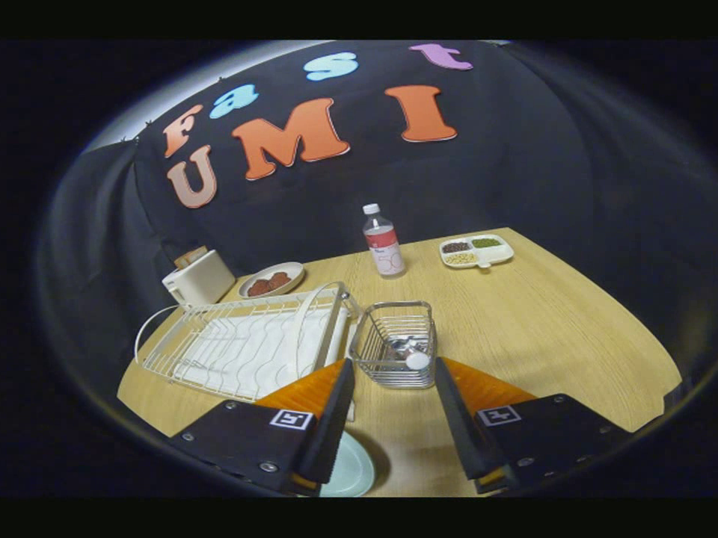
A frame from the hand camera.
Length of the straight line joining the wooden table at 535,336 and the pale plate at 351,471? (in inches)
11.7
What is the distance between the cream toaster at 200,279 and the dish rack at 250,344, measured point to point? (in inches)
14.5
What's the depth to the pale plate at 351,471? (in inches)
6.1
Which lies at a shorter distance from the camera: the dish rack at 250,344 or the wooden table at 535,336?
wooden table
